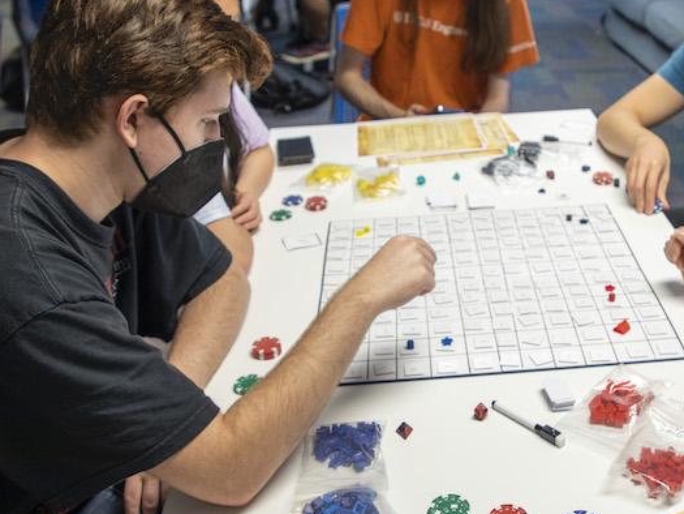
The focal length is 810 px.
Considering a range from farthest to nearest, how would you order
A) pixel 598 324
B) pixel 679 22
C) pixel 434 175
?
pixel 679 22 > pixel 434 175 > pixel 598 324

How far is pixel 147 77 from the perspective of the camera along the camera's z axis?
1076 mm

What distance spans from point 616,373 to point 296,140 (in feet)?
4.05

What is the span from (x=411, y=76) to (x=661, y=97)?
916 millimetres

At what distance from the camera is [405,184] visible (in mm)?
1914

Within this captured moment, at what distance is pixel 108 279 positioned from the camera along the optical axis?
125cm

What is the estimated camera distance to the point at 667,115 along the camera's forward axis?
2031 mm

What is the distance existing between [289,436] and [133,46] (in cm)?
53

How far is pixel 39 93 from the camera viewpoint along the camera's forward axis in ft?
3.69

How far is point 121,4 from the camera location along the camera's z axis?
3.54 ft

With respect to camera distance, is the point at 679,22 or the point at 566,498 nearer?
the point at 566,498

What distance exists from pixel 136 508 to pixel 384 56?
73.0 inches

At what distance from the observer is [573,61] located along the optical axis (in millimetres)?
5219

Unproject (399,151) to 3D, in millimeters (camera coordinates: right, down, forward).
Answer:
(150, -271, 2090)

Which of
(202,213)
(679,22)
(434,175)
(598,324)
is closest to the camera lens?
(598,324)

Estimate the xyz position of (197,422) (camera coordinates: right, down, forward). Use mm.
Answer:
(-168, 195, 1004)

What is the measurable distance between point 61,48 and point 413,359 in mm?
667

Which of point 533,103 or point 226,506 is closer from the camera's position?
point 226,506

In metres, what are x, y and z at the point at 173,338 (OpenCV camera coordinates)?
(-0.27, 0.13, 1.41)

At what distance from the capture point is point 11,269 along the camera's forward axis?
97 centimetres

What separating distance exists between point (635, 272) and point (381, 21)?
147 cm

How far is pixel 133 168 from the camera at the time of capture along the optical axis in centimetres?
114
